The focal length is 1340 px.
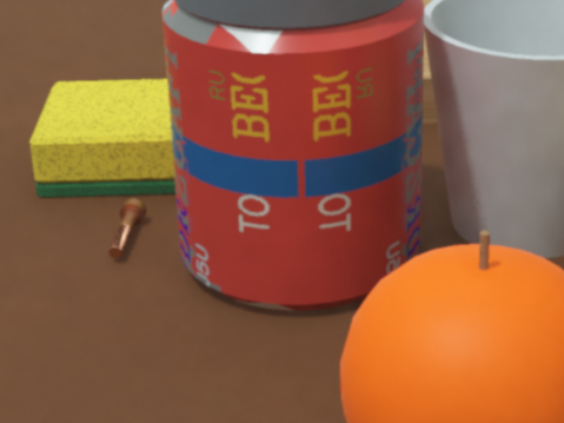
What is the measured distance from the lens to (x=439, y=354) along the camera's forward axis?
1.067ft

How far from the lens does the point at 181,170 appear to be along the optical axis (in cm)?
45.1

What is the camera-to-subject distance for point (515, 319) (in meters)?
0.327

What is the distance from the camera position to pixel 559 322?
1.081ft

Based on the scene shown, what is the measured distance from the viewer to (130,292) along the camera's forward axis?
470 mm

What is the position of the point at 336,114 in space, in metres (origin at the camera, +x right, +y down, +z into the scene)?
(0.017, -0.030, 0.417)

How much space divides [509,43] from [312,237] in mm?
129

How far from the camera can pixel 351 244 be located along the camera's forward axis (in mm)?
440

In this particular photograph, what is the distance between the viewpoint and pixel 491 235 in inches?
18.95

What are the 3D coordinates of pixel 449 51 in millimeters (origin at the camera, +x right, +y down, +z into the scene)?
(57, -54, 451)

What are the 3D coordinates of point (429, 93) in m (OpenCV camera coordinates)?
(0.064, -0.051, 0.582)

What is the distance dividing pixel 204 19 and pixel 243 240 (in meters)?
0.074

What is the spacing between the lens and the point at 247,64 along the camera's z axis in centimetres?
41.0

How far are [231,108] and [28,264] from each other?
11.5 centimetres

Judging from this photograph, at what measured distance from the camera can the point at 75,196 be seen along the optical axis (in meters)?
0.535
